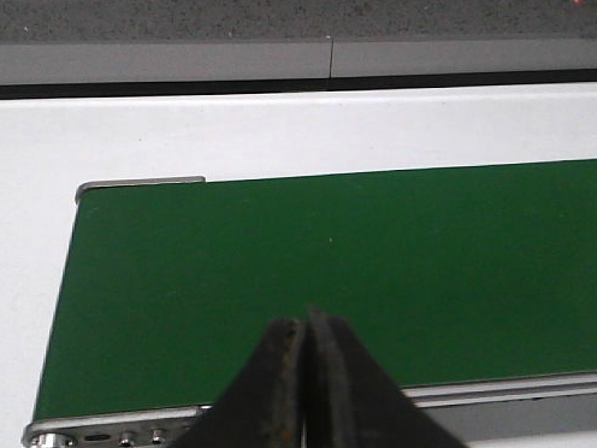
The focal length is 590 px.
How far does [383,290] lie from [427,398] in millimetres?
62

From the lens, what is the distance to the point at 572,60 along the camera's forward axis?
0.562m

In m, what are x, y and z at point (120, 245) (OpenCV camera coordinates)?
(-0.103, 0.012, 0.342)

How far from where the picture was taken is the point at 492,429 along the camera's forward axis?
0.335 m

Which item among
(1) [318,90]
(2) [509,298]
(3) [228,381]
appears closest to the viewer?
(3) [228,381]

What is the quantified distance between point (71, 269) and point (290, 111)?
270mm

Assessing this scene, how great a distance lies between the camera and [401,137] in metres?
0.516

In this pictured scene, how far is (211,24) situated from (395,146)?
0.615ft

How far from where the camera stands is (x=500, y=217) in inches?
14.17

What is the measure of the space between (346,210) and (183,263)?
0.103 metres

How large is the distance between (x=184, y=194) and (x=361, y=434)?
1.010ft

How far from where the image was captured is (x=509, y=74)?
568 millimetres

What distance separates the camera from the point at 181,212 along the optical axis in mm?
360

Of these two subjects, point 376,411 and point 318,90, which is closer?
point 376,411

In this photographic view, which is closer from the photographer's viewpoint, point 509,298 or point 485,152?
point 509,298

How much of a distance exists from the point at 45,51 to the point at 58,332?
1.008 ft

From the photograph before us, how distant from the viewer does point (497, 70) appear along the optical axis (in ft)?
1.849

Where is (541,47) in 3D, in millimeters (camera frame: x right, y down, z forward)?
(223, -162, 544)

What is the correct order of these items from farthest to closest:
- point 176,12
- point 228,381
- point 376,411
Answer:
point 176,12
point 228,381
point 376,411

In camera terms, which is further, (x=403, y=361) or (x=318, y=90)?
(x=318, y=90)

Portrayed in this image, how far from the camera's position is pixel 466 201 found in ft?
1.208

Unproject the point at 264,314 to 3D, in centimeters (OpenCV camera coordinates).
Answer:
(-1.8, 4.8, 31.2)

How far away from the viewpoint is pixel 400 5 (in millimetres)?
495
